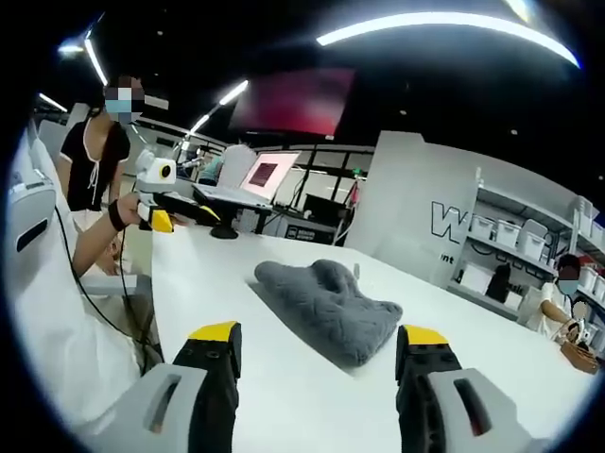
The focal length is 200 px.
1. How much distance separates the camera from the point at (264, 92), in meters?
0.755 m
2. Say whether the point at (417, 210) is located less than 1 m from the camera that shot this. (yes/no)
no
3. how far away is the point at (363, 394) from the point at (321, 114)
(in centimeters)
77.6 cm
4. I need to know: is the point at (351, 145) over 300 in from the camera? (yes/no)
no
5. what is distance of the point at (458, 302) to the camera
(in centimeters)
70.5 cm
